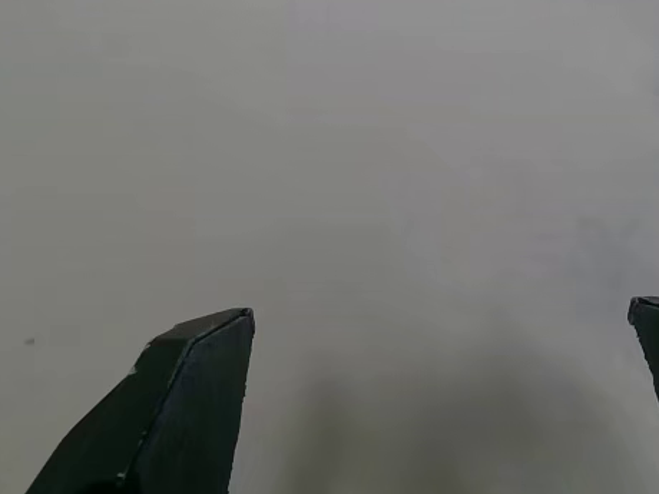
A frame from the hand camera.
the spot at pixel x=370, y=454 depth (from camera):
0.143 m
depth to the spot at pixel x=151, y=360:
0.076 m
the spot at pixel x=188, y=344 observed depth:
0.078 m
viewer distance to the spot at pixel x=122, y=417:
0.067 m
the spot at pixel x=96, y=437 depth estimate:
0.065 m
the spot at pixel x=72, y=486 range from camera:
0.061 m
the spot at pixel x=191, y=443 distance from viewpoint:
0.074 m
